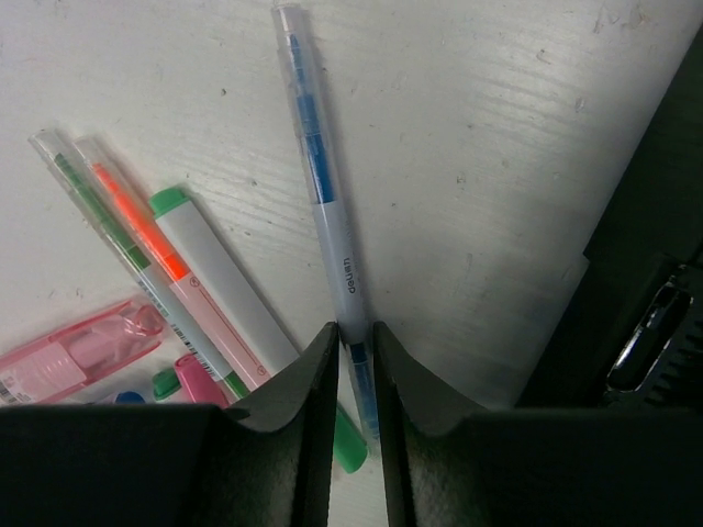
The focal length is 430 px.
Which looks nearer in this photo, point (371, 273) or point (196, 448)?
point (196, 448)

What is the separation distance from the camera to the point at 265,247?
0.145 meters

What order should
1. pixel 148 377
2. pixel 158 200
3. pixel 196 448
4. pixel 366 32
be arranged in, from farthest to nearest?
pixel 148 377 → pixel 158 200 → pixel 366 32 → pixel 196 448

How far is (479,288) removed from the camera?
14.0 centimetres

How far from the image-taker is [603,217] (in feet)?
0.406

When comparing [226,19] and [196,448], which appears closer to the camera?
[196,448]

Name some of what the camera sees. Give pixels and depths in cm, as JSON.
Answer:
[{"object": "blue pen", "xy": [316, 165], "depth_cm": 12.6}]

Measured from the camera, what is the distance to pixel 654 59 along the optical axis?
0.359 ft

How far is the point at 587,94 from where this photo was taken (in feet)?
0.376

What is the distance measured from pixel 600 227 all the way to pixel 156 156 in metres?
0.138

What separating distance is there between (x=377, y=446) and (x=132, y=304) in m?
0.107

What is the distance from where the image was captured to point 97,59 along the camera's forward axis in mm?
129

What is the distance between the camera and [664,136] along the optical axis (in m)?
0.104

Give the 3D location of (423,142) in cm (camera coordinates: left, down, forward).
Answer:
(-1.8, -3.7, 12.5)

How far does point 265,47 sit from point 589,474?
0.127m

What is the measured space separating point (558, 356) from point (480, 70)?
0.279ft

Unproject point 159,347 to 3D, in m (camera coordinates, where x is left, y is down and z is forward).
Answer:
(0.078, 0.030, 0.168)

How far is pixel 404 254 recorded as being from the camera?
0.456 feet
